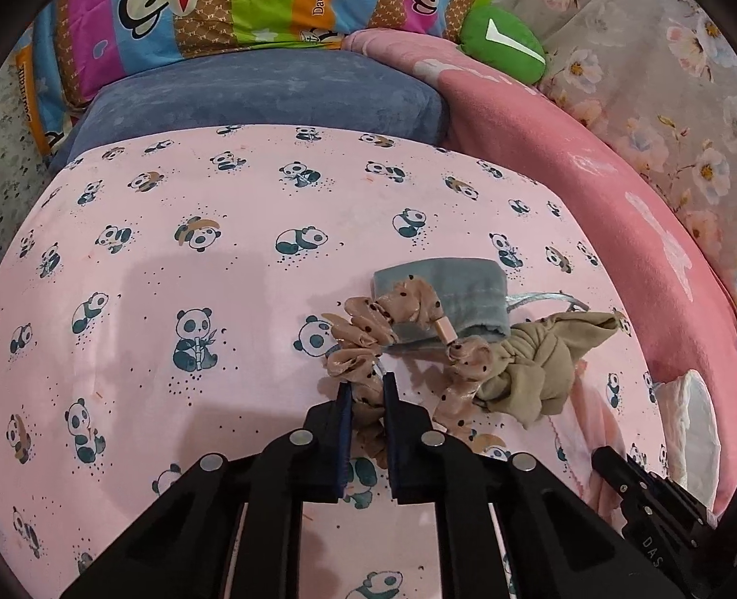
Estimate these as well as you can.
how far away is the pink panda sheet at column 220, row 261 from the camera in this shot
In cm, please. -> 15.8
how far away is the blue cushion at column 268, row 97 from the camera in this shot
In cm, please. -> 33.9
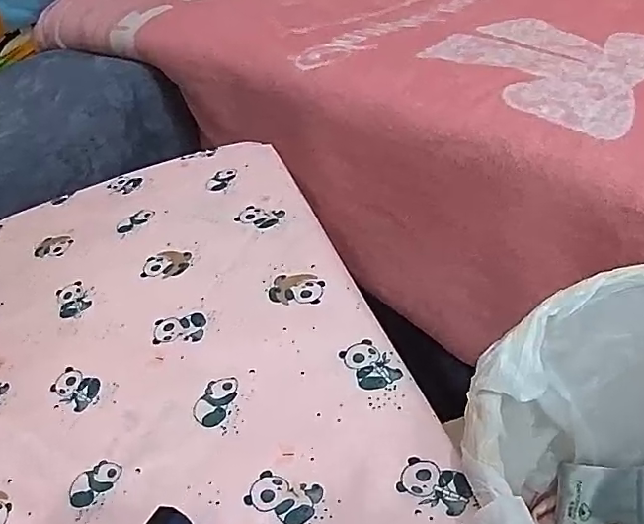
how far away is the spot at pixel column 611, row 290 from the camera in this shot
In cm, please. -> 32.7
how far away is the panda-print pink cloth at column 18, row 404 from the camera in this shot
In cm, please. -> 33.0
